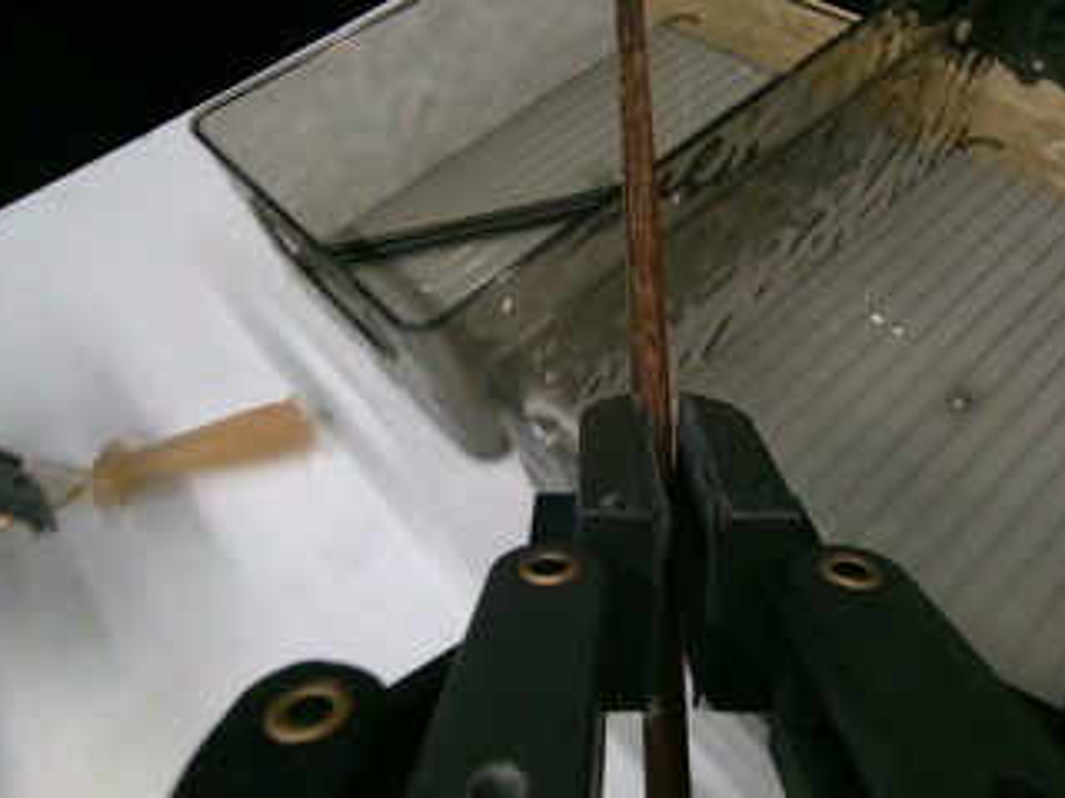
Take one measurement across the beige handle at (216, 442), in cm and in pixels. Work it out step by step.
True size: about 8.0 cm
Edge pixels: (92, 478), (303, 418)
Apparent size = sqrt((303 - 92)^2 + (478 - 418)^2) = 219 px
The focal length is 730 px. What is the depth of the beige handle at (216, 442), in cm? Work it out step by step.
Distance from the camera = focal length * true size / apparent size = 730 * 8.0 / 219 = 26.7 cm
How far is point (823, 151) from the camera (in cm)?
23.2
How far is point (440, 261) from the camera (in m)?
0.31
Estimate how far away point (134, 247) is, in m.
0.35
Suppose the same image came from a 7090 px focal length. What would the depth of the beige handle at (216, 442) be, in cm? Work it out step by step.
Distance from the camera = focal length * true size / apparent size = 7090 * 8.0 / 219 = 259.0 cm
